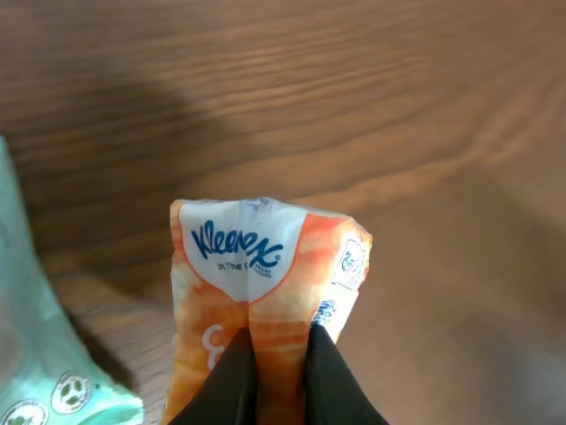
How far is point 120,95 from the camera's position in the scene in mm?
185

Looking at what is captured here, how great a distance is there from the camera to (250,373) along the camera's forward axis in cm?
7.4

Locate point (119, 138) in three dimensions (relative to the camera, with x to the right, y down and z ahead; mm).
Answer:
(-78, -35, 181)

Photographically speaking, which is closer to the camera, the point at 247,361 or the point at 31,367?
the point at 247,361

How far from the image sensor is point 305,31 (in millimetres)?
239

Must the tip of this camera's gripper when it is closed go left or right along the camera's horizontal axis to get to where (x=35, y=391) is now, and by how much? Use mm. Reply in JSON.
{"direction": "left", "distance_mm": 75}

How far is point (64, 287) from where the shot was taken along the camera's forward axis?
0.160 m

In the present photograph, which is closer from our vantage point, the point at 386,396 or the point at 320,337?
the point at 320,337

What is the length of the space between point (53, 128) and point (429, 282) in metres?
0.221

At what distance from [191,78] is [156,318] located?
12.3 centimetres

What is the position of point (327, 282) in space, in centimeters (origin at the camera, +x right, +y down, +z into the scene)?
(1.1, 1.7, 9.4)

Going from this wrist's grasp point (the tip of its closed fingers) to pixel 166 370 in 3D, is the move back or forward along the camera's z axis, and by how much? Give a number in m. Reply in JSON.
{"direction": "forward", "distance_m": 0.074}

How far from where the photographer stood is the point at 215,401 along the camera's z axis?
60mm

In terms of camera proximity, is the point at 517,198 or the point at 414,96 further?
the point at 517,198

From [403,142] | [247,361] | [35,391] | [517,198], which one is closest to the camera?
[247,361]

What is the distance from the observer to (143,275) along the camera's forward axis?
0.567 ft

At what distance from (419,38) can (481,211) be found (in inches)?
5.23

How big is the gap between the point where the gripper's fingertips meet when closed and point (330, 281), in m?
0.022

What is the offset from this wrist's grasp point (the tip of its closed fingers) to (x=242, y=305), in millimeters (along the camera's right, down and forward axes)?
(-8, -10, 2)

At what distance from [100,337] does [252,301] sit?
0.107 meters

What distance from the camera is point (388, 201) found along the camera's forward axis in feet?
0.779

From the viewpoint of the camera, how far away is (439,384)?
0.739 ft

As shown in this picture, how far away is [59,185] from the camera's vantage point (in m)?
0.167

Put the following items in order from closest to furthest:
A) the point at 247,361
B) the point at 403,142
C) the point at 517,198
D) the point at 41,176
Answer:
the point at 247,361 < the point at 41,176 < the point at 403,142 < the point at 517,198

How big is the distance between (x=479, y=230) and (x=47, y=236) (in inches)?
10.09

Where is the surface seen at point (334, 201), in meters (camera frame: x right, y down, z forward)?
(0.029, -0.006, 0.221)

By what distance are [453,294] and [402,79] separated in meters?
0.147
